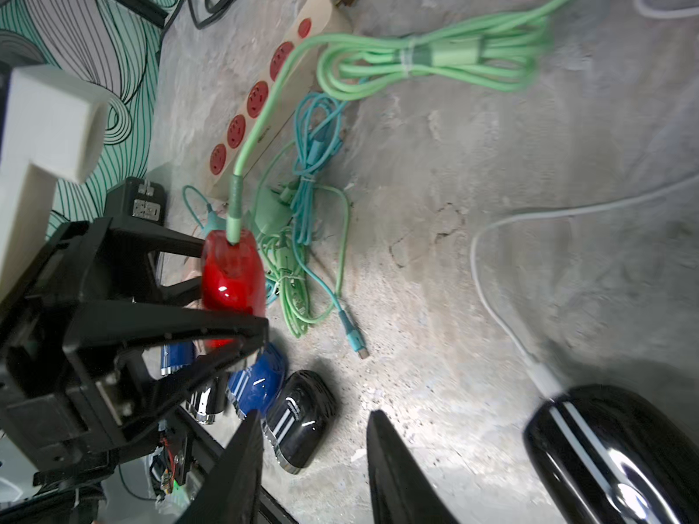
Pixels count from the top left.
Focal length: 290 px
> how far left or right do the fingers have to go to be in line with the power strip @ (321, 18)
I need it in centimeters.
0.8 centimetres right
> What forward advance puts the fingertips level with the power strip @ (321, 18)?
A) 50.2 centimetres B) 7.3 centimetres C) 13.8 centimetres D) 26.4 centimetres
D
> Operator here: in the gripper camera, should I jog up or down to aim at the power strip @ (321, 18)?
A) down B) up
B
